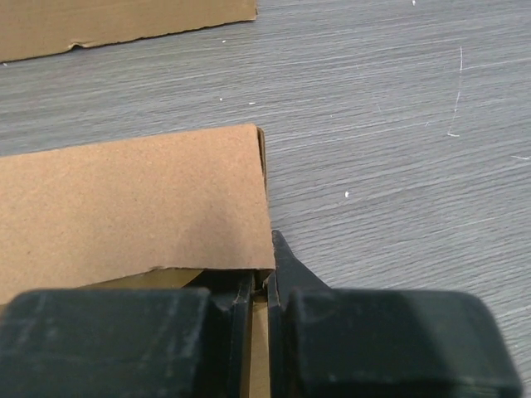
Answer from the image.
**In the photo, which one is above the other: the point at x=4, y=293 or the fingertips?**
the fingertips

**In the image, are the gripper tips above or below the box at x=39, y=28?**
below

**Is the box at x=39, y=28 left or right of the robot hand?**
left

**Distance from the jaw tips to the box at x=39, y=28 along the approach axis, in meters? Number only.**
0.141

